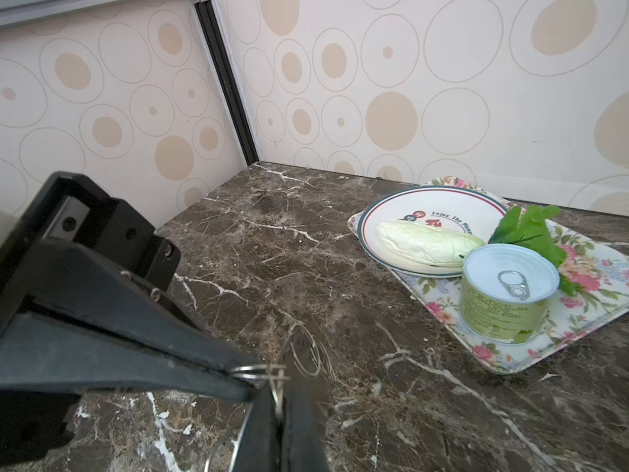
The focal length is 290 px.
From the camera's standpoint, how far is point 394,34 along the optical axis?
0.500 m

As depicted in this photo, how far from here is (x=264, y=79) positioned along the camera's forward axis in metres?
0.710

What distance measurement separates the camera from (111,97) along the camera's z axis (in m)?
0.576

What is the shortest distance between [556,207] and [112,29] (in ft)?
2.567

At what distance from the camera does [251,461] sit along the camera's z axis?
62 millimetres

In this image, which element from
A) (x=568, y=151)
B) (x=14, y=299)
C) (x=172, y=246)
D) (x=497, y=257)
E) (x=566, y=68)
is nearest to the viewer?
(x=14, y=299)

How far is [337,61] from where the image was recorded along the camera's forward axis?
1.903 ft

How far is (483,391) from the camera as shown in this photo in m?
0.288

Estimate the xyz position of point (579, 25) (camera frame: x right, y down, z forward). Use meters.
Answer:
(0.310, -0.234, 0.385)

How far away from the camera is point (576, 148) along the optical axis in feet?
1.474

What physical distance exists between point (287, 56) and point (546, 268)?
59.0 centimetres

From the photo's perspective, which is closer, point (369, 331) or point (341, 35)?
point (369, 331)

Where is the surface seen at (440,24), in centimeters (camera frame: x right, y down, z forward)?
(18.2, -29.4, 45.9)

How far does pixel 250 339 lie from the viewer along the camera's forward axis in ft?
1.220

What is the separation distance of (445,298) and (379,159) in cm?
35.2

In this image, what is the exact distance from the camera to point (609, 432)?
0.831 ft

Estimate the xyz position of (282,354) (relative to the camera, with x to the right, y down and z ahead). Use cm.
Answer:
(-4.1, 13.4, 34.9)

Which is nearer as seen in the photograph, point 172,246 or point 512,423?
point 172,246

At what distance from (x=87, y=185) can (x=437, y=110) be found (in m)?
0.541

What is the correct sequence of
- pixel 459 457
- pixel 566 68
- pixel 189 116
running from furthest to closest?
pixel 189 116
pixel 566 68
pixel 459 457

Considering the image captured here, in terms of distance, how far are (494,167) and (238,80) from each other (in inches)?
24.59

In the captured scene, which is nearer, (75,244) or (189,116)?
(75,244)

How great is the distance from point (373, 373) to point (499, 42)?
0.446 m
